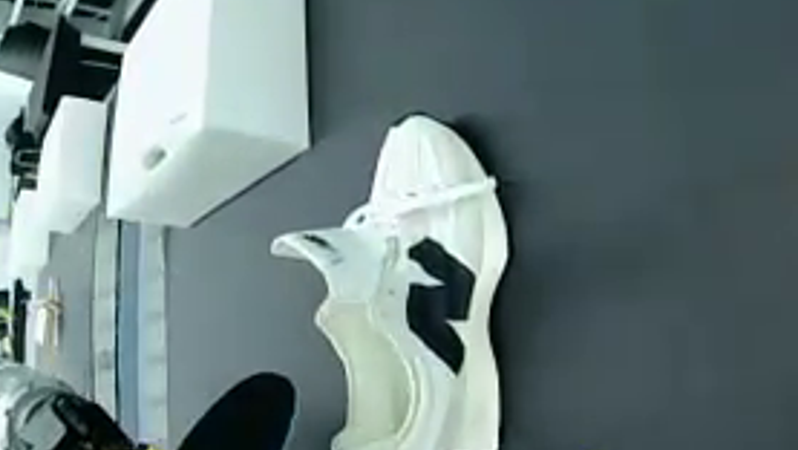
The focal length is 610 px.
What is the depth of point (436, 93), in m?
0.544
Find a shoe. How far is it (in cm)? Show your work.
Pixel: (413, 266)
Edges: (319, 324), (501, 270)
Size in the image = sqrt((501 - 319)**2 + (324 - 270)**2) = 190 px
Actual size ~ 14.5 cm
Depth = focal length * actual size / size in the image = 610 * 14.5 / 190 = 46.6 cm
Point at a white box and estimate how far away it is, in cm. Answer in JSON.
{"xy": [214, 70], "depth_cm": 63.3}
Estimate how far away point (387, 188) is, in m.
0.488
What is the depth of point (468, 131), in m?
0.510
